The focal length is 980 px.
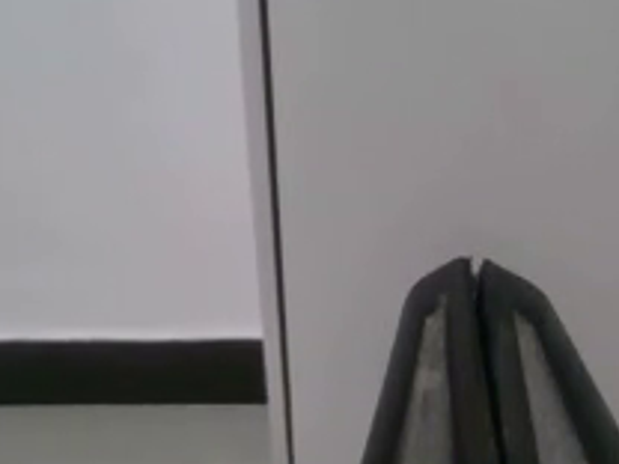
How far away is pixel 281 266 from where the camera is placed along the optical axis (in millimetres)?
467

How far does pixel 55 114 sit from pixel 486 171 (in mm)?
396

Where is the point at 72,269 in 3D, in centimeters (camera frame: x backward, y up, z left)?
(-80.5, -3.2, 18.9)

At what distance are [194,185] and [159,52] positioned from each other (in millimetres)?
107

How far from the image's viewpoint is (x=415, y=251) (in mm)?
466

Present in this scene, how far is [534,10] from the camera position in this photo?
0.404 metres

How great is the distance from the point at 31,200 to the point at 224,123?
0.545 ft

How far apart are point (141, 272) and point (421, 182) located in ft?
1.339

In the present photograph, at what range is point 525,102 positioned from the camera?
426 mm

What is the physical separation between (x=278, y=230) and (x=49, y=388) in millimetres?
476

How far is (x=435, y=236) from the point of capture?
0.462 meters

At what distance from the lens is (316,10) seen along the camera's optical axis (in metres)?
0.402

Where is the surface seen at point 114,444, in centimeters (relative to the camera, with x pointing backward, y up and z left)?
(-83.7, -18.3, 16.6)

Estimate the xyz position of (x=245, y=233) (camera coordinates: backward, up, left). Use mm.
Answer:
(-782, -3, 49)

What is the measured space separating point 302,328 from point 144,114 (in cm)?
30.1

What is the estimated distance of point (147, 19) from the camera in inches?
27.34

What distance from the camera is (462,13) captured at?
1.326ft

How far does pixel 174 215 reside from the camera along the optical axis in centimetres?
77.6
